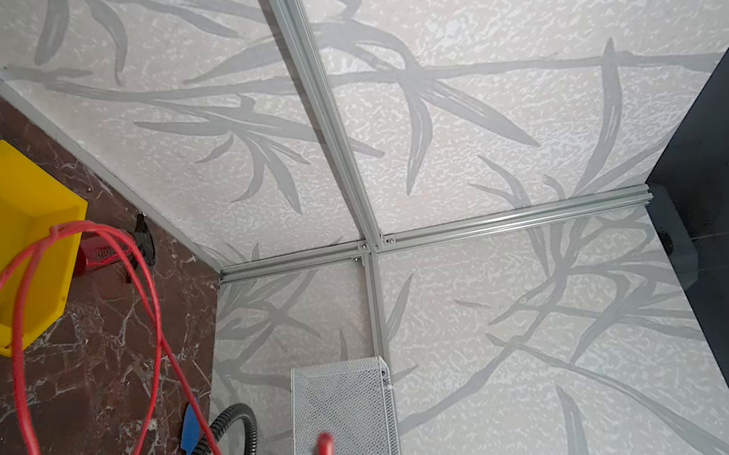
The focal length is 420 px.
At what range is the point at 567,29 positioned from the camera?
1.911ft

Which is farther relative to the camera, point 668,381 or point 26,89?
point 668,381

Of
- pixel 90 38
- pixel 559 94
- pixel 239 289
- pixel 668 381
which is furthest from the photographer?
pixel 239 289

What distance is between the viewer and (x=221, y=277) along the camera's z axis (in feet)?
3.311

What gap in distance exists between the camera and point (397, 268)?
96.8 centimetres

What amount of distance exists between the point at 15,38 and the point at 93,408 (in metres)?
0.461

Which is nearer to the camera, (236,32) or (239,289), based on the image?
(236,32)

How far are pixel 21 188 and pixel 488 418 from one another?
81.3 cm

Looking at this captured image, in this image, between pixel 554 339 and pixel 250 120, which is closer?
pixel 250 120

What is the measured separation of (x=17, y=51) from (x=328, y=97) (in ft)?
1.304

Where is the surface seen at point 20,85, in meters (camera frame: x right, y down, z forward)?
(-0.469, -0.180, 0.531)

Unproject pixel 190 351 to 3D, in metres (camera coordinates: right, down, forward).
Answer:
(-0.349, 0.232, 0.796)

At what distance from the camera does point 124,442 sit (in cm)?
58.4

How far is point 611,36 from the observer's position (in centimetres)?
59.8

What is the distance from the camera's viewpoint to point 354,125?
68.3 cm

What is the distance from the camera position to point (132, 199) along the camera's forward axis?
728 millimetres

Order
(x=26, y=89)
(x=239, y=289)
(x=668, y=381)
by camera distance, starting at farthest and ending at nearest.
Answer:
(x=239, y=289), (x=668, y=381), (x=26, y=89)

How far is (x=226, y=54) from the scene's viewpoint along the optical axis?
21.46 inches

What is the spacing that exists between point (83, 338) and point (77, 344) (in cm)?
1.4

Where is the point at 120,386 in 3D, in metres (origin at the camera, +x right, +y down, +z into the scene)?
(-0.376, 0.229, 0.601)

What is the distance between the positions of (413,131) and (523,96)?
6.74 inches

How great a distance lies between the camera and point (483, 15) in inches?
21.60

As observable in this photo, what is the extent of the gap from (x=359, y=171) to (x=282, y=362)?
1.484ft
